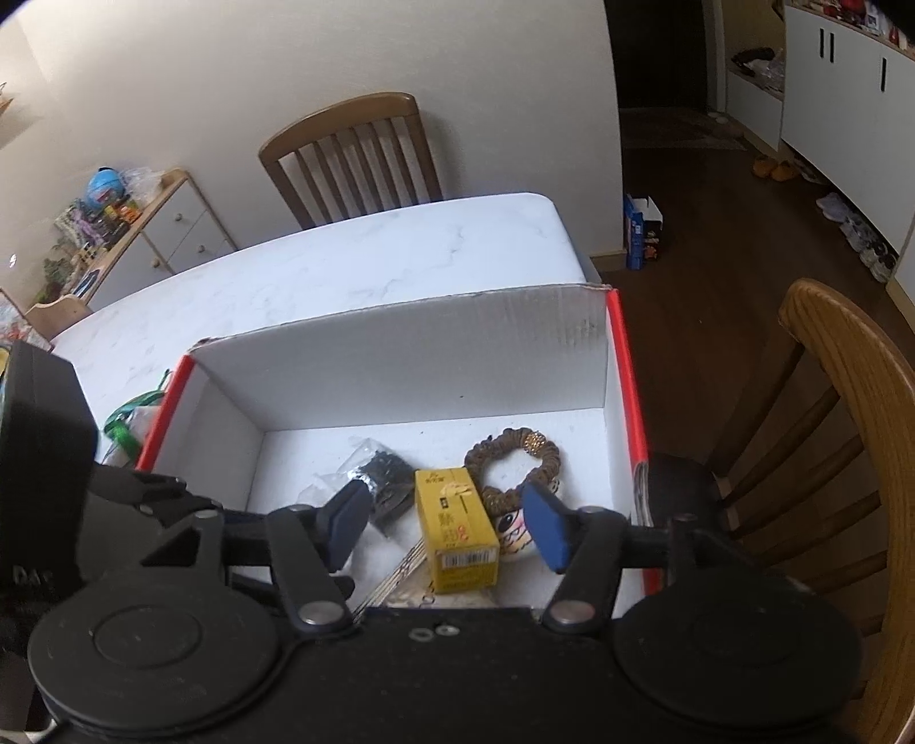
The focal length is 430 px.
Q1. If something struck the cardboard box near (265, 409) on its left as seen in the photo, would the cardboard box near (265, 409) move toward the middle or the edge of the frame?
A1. The middle.

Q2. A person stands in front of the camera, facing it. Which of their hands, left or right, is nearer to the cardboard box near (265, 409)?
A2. Right.

